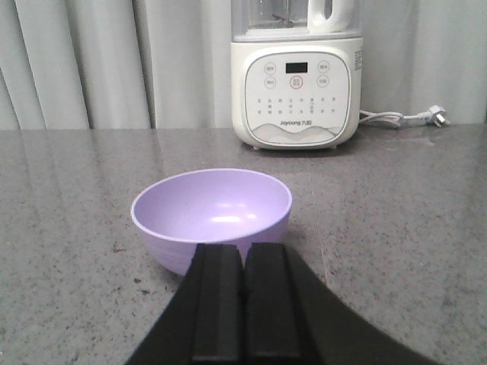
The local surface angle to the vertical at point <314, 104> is 4 degrees.
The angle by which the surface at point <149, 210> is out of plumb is 25 degrees.
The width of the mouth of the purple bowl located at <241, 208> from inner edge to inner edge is 12.7 cm.
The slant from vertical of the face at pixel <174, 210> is 33 degrees.
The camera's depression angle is 23 degrees.
